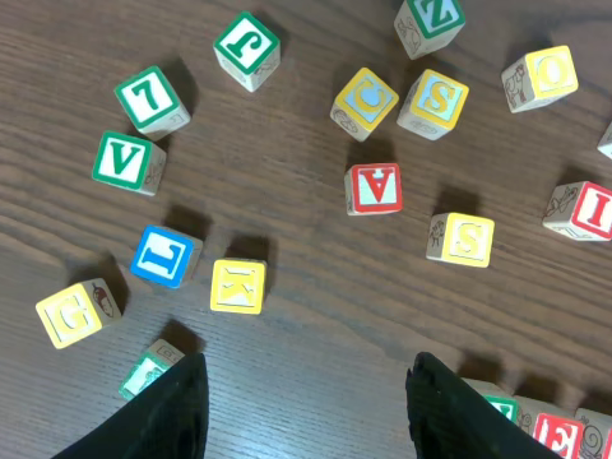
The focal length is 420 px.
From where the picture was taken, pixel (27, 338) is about 267 mm away.
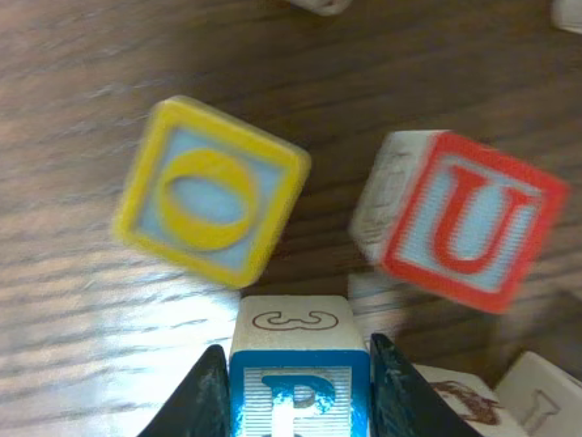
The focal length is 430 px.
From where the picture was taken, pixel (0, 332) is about 116 mm away.
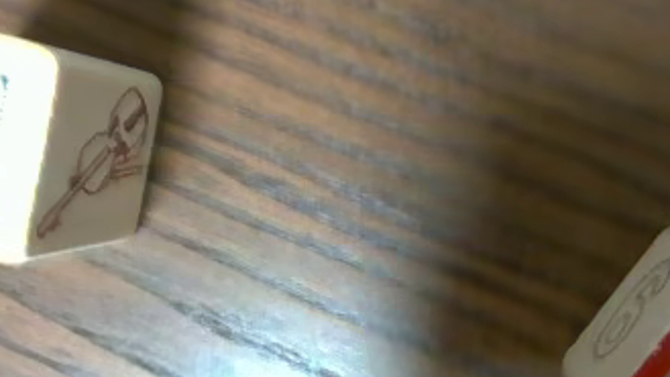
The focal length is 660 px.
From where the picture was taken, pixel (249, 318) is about 119 mm away.
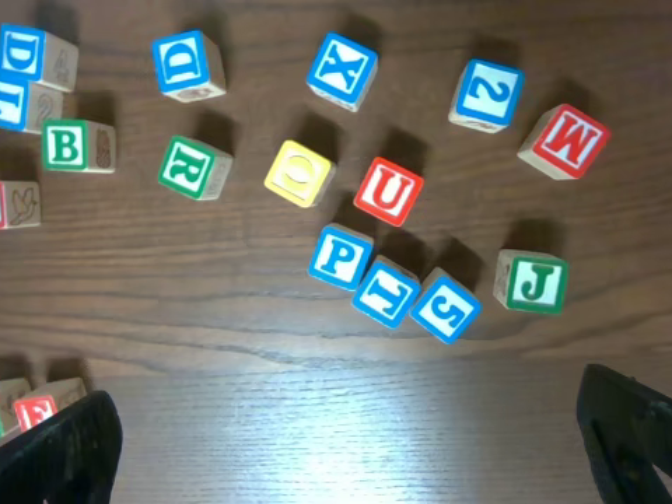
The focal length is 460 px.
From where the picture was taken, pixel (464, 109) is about 243 mm away.
